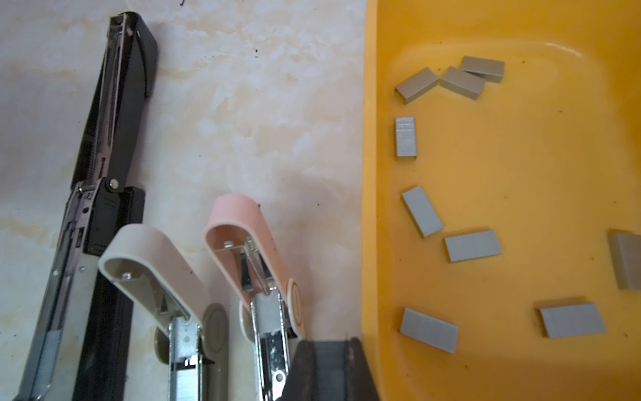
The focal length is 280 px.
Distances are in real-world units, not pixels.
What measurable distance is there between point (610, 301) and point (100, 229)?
0.280m

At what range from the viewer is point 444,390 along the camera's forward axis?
0.456 feet

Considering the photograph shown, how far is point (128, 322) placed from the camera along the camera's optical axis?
171mm

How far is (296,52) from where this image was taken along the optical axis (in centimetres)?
22.4

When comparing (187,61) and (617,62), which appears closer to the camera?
(617,62)

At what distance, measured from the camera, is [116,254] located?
10.7 centimetres

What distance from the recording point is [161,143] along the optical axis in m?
0.213

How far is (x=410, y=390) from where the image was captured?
0.140 m

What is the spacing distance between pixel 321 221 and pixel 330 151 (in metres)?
0.047

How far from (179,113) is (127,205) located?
0.076m

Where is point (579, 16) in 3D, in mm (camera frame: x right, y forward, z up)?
(157, 164, 104)

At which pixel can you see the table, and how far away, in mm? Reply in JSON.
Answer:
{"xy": [275, 74], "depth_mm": 219}

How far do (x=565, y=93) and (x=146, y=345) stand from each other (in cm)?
29.7

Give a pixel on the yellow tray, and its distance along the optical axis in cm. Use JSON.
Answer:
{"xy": [536, 162], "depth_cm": 16.6}

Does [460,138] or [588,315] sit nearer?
[588,315]

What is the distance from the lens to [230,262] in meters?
0.125

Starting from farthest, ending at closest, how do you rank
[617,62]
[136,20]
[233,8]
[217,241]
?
[233,8] > [136,20] > [617,62] > [217,241]

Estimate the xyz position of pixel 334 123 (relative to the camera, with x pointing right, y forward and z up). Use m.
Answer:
(0.010, 0.198, 0.051)

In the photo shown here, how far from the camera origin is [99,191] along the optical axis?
172mm
